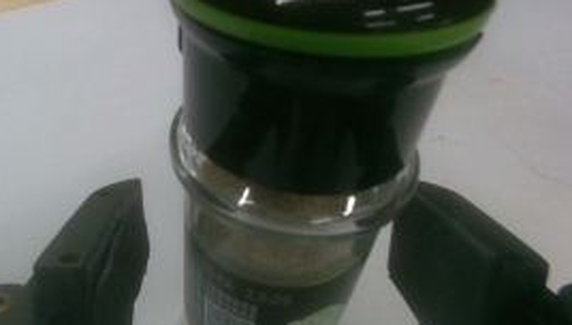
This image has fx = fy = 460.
- Is it the case that the spot at <1, 135> lies farther from the camera than the dark label seen at <252, 317>?
A) Yes
B) No
- A)
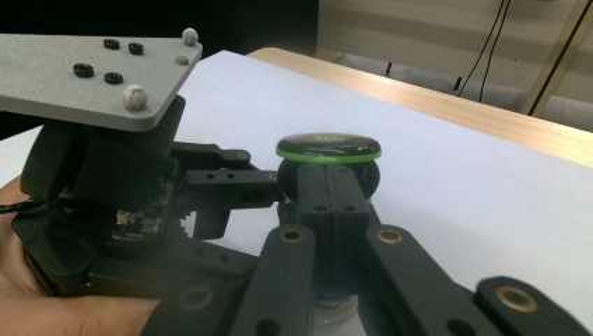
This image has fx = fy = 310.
- Is it the case that the spot at <52, 37> lies farther from the camera than the cap seen at <329, 150>?
A) Yes
B) No
- B)
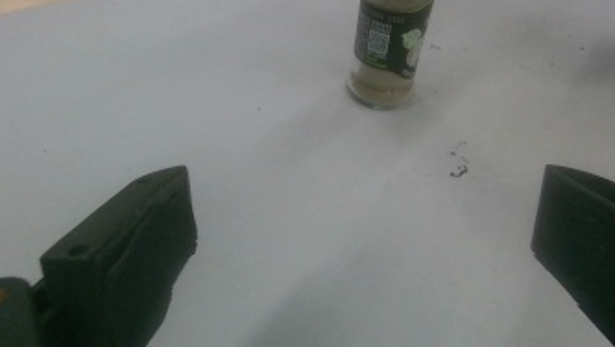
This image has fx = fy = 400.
- Is it the case that the jar seen at <390, 30> lies farther from the camera than the spot at <578, 11>?
A) No
B) Yes
- A)
